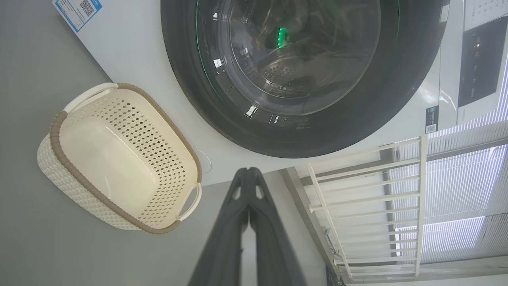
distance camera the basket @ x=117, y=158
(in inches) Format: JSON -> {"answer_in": 17.9}
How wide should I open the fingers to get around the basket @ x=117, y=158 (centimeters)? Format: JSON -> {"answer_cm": 28.7}
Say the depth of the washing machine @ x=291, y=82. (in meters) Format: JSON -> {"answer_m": 0.430}
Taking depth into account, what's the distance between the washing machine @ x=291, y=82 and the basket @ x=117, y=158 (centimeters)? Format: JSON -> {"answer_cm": 44.8}
